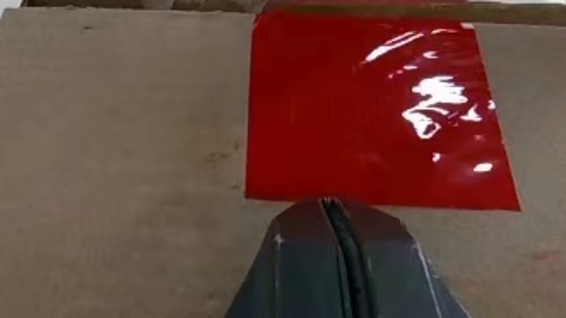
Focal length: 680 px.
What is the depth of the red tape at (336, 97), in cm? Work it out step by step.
Actual size ≈ 4.4 cm
Endpoints: (250, 93), (494, 105)
Size in pixels = √((494 − 250)² + (105 − 93)²) = 244 px
Distance from the camera = focal length × actual size ÷ size in pixels = 680 × 4.4 ÷ 244 = 12.3 cm
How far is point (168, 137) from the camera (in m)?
0.115
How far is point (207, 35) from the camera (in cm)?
13.1
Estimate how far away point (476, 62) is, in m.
0.130
